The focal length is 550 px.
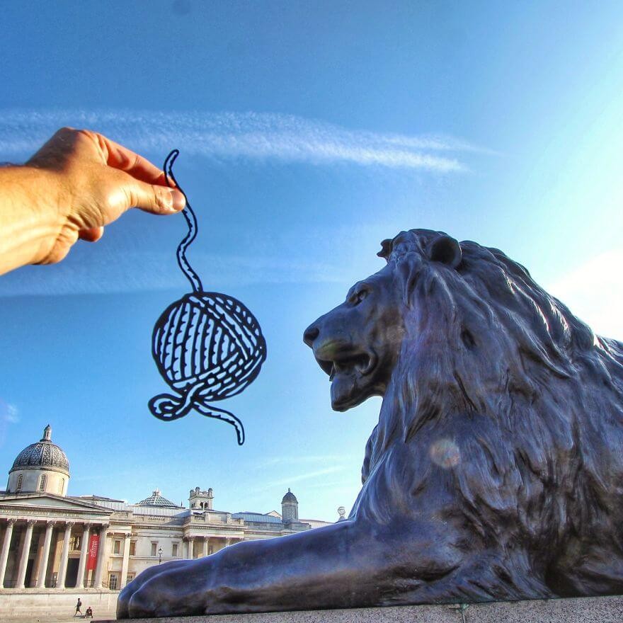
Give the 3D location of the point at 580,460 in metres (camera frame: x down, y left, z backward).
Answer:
(0.48, -0.87, -1.79)

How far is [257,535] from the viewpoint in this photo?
50.5 meters

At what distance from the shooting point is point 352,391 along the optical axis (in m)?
2.34

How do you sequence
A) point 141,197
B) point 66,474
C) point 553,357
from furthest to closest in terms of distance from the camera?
point 66,474 > point 553,357 > point 141,197

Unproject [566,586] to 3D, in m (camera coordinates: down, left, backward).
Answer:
(0.88, -0.82, -1.76)

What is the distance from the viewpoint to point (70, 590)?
38.9m

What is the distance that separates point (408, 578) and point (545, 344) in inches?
38.2

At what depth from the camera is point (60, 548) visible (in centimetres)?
4409

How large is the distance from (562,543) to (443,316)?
0.84 meters

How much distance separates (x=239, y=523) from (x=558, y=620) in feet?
175

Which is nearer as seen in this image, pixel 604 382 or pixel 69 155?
pixel 69 155

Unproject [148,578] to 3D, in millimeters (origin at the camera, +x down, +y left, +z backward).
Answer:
(865, 529, -1788)

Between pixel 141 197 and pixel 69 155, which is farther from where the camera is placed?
pixel 141 197

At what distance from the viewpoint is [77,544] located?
4569 centimetres

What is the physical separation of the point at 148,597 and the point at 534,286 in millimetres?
1844

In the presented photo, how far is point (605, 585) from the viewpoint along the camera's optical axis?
174 centimetres

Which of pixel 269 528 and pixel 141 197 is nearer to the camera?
pixel 141 197

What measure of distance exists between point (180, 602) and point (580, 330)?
1.76 m

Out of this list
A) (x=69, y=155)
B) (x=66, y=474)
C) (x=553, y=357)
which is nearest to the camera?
(x=69, y=155)

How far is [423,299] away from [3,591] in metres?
45.4

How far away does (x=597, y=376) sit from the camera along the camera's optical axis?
2.00 m

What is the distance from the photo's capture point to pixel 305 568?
1655 millimetres

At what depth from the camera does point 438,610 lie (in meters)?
1.44
